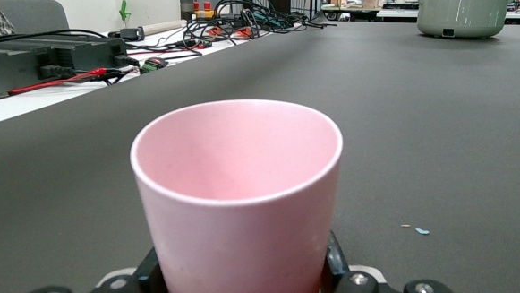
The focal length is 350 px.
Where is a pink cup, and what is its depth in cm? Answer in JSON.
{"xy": [236, 176], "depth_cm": 15.2}
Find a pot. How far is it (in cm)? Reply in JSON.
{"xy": [464, 6], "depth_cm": 96.0}
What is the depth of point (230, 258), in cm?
9.3
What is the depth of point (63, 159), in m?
0.289
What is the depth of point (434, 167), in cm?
27.0
